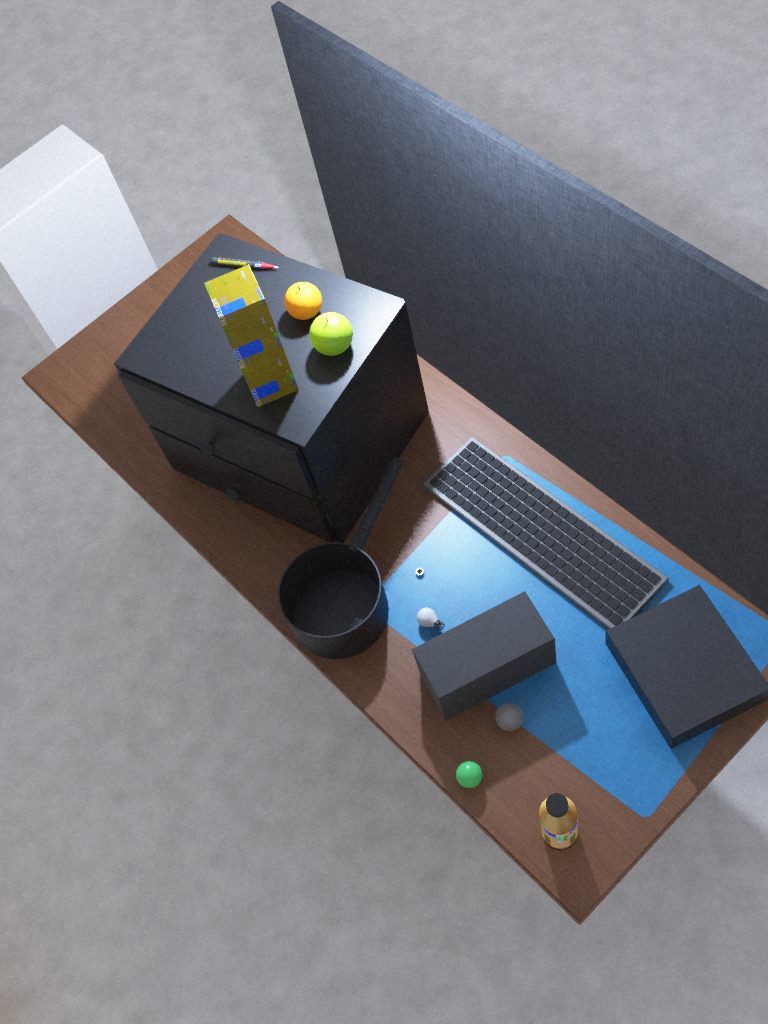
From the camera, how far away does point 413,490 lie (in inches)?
80.47

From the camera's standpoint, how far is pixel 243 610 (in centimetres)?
302.3

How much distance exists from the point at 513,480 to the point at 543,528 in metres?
0.11

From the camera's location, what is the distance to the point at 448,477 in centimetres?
202.6

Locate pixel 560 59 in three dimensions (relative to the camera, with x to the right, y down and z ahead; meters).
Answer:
(0.587, -1.506, 3.862)

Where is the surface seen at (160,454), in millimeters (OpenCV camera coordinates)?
(-418, -107, 2169)

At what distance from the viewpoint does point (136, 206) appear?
12.569ft

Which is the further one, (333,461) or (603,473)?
(603,473)

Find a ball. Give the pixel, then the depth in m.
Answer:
(469, 774), 1.737 m

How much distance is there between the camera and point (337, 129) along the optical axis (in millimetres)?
2361

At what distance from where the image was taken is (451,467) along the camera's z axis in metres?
2.04

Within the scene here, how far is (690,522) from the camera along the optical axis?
237.6 cm

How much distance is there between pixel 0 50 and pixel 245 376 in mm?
3287

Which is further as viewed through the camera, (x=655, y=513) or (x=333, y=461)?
(x=655, y=513)

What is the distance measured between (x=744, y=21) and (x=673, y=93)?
39.7 cm

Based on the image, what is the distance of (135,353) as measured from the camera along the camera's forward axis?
6.200 feet

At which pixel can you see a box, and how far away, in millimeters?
[686,666], 1754 millimeters

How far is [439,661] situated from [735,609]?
19.06 inches

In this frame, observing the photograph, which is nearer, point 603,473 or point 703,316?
point 703,316
